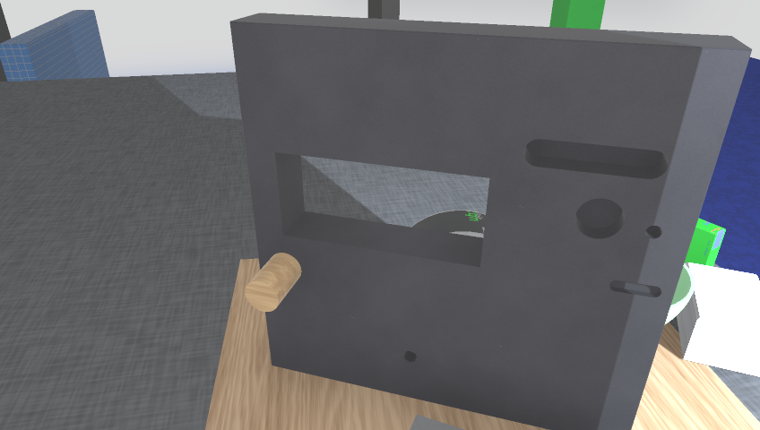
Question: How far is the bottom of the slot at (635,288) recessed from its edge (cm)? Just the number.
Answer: 0.3

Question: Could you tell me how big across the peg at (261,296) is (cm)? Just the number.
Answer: 1.8

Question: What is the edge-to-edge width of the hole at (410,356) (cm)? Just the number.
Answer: 0.7

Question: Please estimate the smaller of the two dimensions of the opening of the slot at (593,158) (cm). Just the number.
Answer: 1.2

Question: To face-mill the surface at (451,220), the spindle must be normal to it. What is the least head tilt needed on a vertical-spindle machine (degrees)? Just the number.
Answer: 11

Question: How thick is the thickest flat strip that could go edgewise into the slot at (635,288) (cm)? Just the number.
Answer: 0.6

